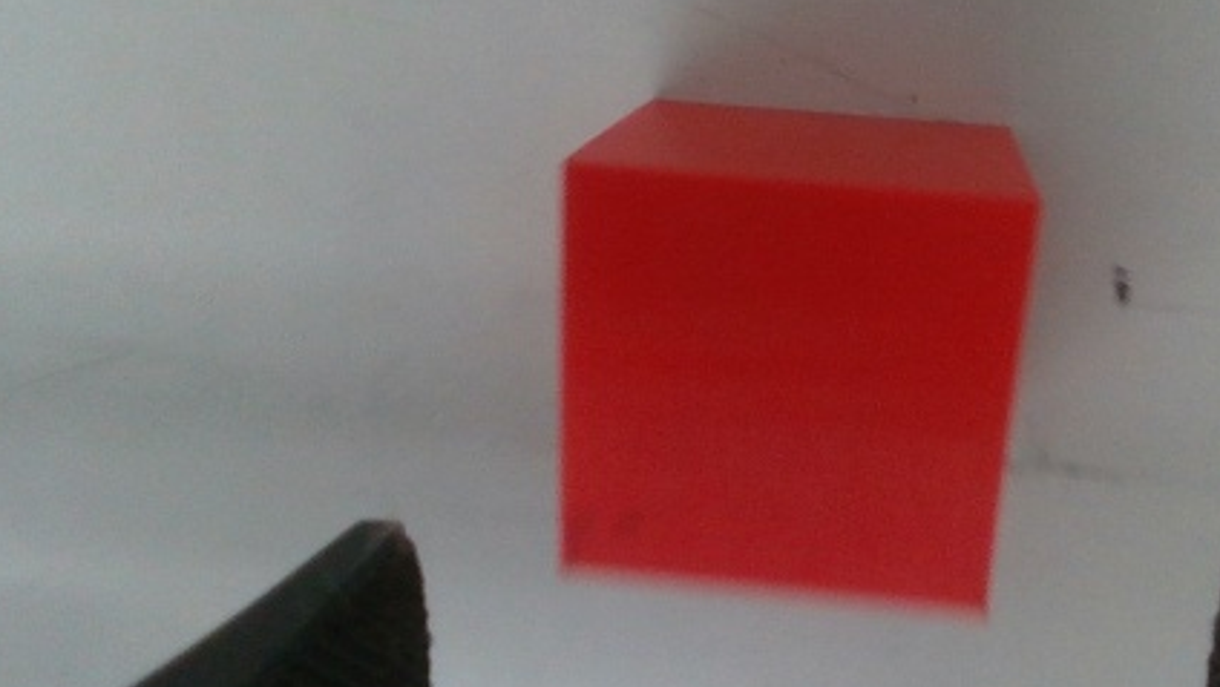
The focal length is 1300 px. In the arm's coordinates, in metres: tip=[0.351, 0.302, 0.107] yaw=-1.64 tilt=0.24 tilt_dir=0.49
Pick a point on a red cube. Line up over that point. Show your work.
Red cube: at (792, 357)
Spot straight below the gripper: (824, 547)
Error right in the picture ≈ -0.003 m
Error up in the picture ≈ 0.021 m
Picture right, in the arm's axes = (cos(yaw), sin(yaw)) = (cos(-1.64), sin(-1.64)) = (-0.069, -0.998)
Picture up, in the arm's axes = (-sin(yaw), cos(yaw)) = (0.998, -0.069)
Move = error right × picture right + error up × picture up = -0.003 × (-0.069, -0.998) + 0.021 × (0.998, -0.069) = (0.021, 0.002) m
New position = tip + move = (0.351, 0.302) + (0.021, 0.002) = (0.372, 0.304) m
Distance to move = √(0.021² + 0.002²) = 0.021 m
Lined up before moving (within 0.02 m)? 0.021 ≥ 0.02, so no
